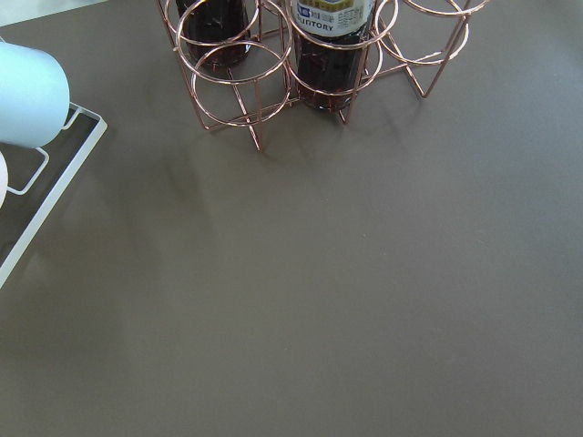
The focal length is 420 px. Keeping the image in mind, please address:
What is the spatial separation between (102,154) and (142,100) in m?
0.07

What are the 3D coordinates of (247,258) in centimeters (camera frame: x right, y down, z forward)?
(-4.0, 3.3, 38.2)

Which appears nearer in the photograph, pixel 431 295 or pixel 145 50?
pixel 431 295

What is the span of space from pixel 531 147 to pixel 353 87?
0.20m

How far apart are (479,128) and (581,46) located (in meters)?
0.16

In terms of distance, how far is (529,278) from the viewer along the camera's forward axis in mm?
380

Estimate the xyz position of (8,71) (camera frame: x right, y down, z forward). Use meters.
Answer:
(-0.198, -0.105, 0.295)

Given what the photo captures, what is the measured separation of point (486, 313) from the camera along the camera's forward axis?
370mm

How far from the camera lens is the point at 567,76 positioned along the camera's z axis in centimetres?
44.6

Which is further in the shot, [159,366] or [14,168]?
[14,168]

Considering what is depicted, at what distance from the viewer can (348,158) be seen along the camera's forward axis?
0.41 meters

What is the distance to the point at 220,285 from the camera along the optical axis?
0.37 metres

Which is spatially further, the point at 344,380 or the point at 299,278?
the point at 299,278

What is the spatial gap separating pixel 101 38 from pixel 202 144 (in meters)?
0.17

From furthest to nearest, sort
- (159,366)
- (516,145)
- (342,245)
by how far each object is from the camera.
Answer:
(516,145)
(342,245)
(159,366)

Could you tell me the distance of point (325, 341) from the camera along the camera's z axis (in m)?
0.36

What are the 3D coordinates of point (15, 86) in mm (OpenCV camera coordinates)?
(-196, -96, 299)

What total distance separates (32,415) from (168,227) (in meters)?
0.19

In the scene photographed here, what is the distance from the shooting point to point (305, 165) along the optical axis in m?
0.41

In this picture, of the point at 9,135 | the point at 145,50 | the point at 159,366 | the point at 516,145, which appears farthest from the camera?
the point at 145,50

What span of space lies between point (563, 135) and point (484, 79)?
96 millimetres

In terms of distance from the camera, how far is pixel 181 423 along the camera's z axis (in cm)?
34.0

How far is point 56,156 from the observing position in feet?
1.33
